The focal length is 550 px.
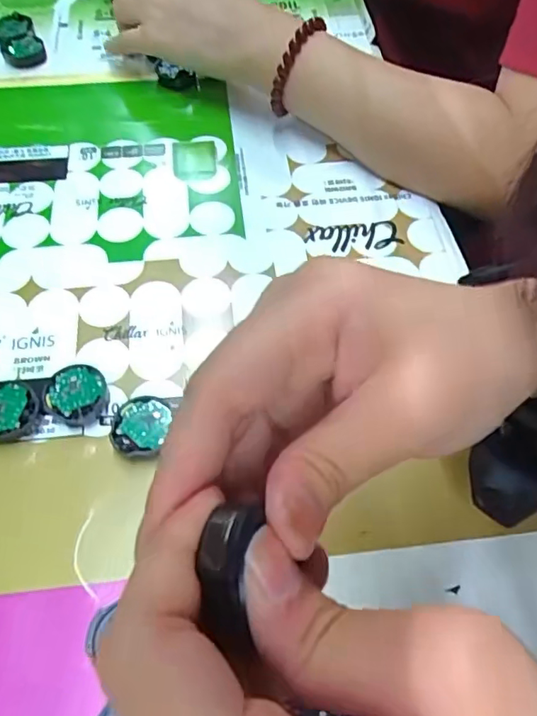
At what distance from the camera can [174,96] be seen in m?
0.395

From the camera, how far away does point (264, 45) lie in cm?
34.3

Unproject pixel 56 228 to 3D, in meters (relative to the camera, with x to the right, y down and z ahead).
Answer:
(-0.129, -0.079, 0.333)

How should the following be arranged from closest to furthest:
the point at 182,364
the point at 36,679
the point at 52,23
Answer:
the point at 36,679, the point at 182,364, the point at 52,23

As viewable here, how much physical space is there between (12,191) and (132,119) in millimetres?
102

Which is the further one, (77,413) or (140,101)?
(140,101)

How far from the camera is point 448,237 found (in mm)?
333

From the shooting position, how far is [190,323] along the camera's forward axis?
301 millimetres

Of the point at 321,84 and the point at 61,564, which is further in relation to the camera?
the point at 321,84

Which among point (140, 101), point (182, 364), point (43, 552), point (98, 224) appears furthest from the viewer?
point (140, 101)

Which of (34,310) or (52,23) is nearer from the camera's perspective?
(34,310)

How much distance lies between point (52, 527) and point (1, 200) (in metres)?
0.213

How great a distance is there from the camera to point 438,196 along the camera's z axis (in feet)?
1.148

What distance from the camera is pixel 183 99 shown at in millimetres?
394

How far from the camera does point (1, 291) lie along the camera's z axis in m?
0.310

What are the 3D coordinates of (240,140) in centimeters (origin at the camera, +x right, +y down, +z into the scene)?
(-1.9, -15.0, 37.7)

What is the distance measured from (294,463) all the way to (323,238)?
23.2 cm

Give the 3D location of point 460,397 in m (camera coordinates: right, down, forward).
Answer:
(0.045, 0.009, 0.130)

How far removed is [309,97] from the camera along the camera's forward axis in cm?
35.1

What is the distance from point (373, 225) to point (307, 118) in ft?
0.300

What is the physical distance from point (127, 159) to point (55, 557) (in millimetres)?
252

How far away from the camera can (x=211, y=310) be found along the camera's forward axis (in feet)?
0.999

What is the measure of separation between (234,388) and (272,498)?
25mm
